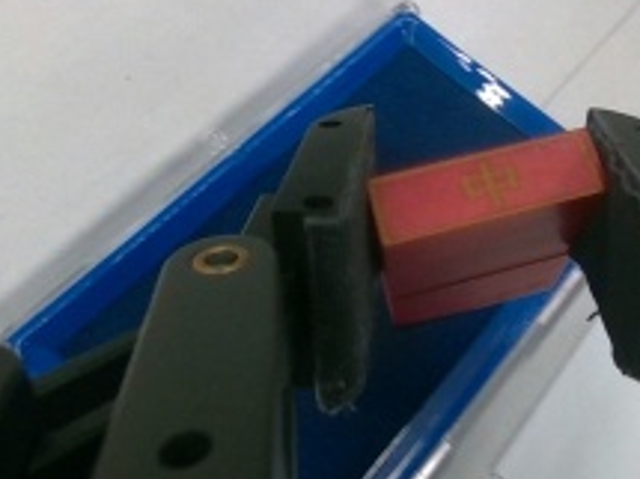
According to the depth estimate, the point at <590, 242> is 9.9 cm from the camera.
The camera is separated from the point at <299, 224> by 8.0 cm.
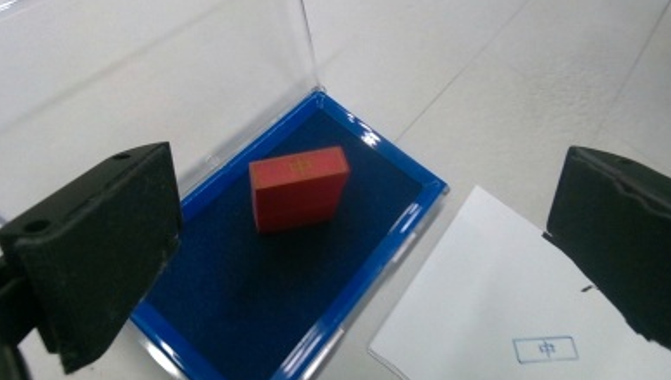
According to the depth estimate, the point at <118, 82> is 20.1 cm from the camera.
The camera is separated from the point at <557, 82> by 25.6 cm.
